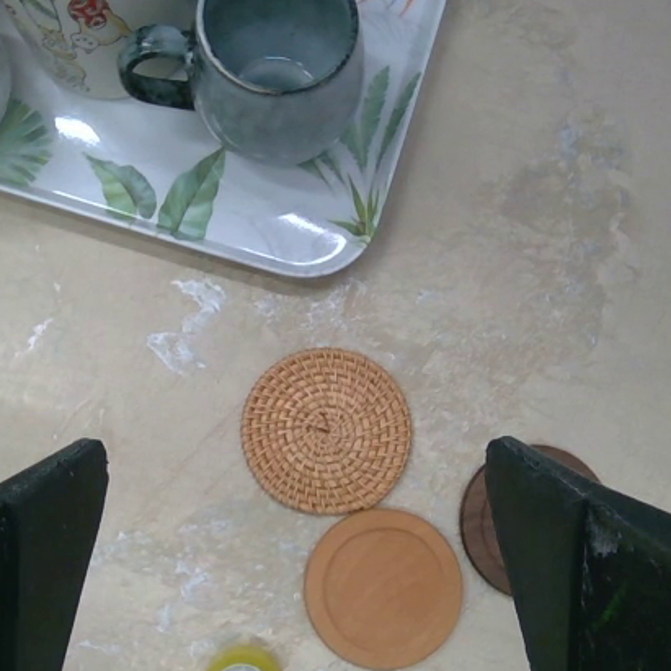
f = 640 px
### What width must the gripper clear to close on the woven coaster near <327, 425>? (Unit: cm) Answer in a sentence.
The true width of the woven coaster near <327, 425> is 9.9 cm.

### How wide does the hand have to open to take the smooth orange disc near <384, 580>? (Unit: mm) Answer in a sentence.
Edge to edge, the smooth orange disc near <384, 580> spans 90 mm.

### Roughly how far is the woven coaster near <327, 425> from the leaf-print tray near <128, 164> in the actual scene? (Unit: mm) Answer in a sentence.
distance from the woven coaster near <327, 425> to the leaf-print tray near <128, 164> is roughly 200 mm

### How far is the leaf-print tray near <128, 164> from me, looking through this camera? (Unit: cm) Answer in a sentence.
The camera sees the leaf-print tray near <128, 164> at a depth of 39.0 cm.

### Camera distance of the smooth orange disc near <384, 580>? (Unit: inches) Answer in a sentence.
From where the picture was taken, the smooth orange disc near <384, 580> is about 14.4 in away.

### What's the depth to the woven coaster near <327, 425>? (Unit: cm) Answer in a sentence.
The distance between the lens and the woven coaster near <327, 425> is 37.7 cm.

